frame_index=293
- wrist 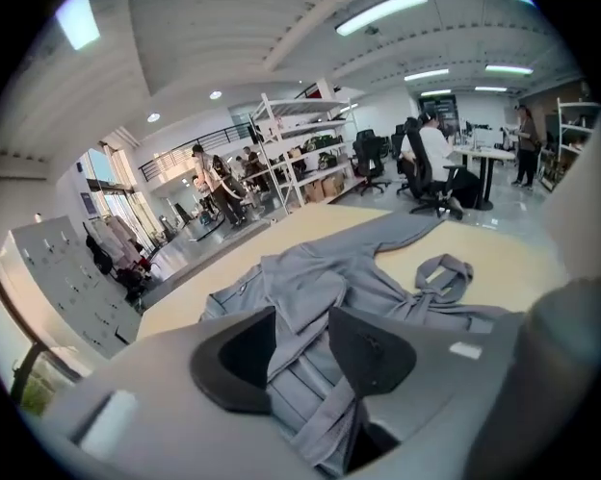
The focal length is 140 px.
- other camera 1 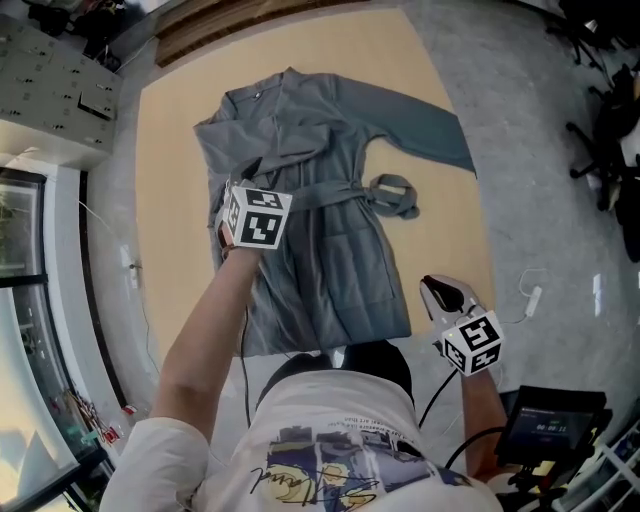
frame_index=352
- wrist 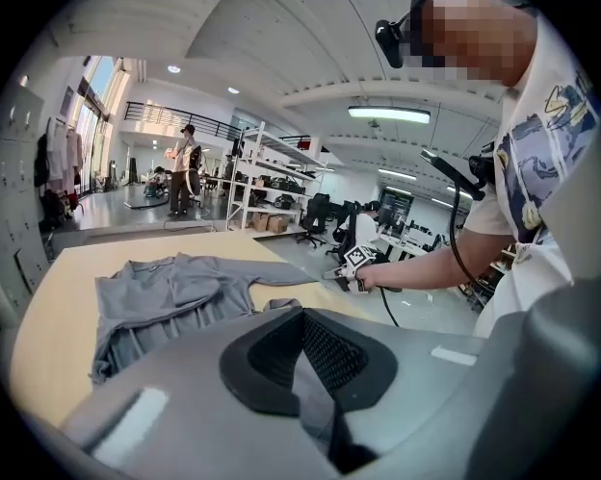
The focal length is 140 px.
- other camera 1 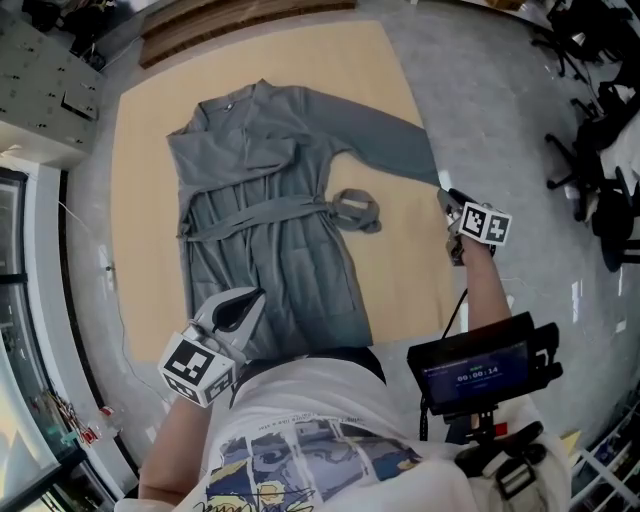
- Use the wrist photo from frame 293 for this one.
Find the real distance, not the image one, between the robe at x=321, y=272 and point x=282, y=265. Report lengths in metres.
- Best guess: 0.122m.
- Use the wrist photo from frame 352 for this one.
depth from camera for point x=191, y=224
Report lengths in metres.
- Approximately 2.111m.
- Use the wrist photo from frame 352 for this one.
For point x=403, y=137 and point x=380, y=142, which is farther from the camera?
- Point x=380, y=142 is deeper.
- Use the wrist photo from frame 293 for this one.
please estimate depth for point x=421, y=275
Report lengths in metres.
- Roughly 0.221m from the viewpoint.
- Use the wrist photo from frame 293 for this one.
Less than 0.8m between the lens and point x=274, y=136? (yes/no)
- No
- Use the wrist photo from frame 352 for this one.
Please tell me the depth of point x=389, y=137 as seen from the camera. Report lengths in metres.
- It's 2.606m away.
